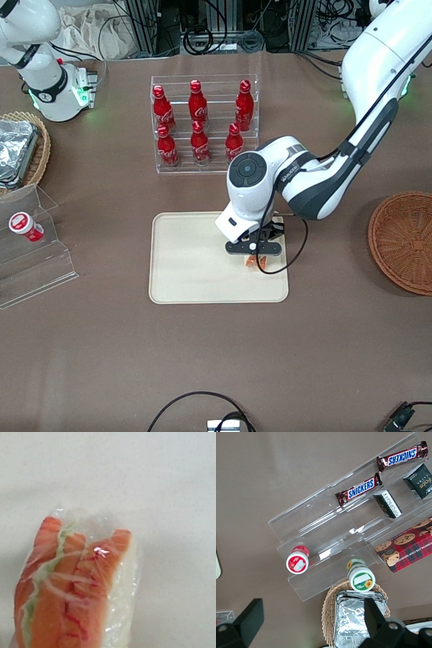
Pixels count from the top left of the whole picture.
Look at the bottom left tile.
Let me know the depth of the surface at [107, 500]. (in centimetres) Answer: Approximately 23.2 centimetres
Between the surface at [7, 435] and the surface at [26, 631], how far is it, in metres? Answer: Approximately 0.150 metres
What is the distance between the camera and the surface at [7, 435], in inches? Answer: Approximately 9.1 inches
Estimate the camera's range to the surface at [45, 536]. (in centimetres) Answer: Approximately 18.4 centimetres
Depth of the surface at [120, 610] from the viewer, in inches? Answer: Approximately 6.1 inches
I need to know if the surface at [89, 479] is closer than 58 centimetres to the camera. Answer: Yes
